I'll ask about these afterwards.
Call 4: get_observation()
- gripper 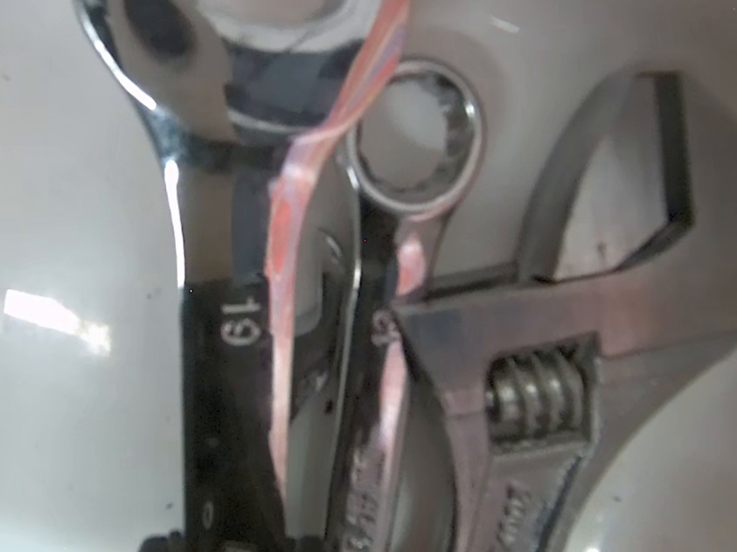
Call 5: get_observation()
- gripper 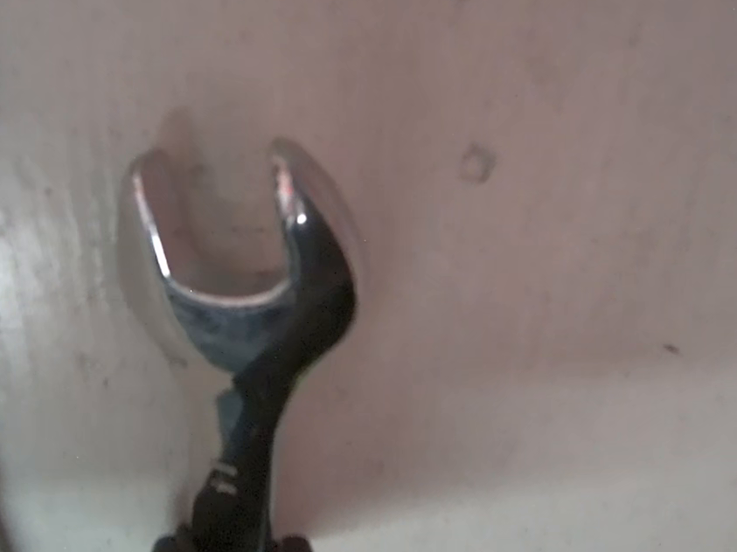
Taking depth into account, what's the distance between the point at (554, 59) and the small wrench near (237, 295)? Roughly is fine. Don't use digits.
forty-seven millimetres
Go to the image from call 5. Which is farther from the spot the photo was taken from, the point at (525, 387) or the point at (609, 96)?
the point at (525, 387)
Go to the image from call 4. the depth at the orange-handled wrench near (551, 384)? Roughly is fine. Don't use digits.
ninety-eight millimetres
